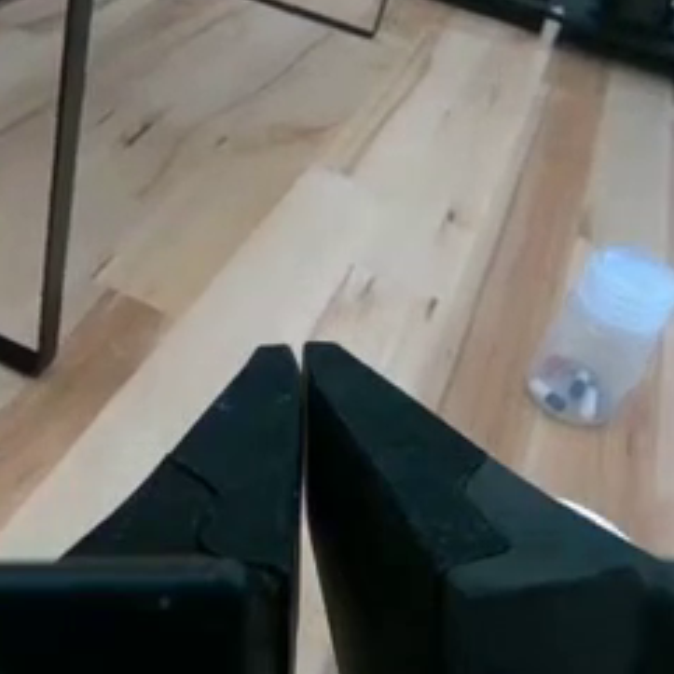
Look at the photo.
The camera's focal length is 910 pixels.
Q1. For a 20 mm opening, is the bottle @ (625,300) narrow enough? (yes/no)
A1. No

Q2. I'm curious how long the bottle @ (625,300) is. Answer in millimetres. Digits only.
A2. 67

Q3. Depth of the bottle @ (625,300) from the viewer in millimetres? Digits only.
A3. 306

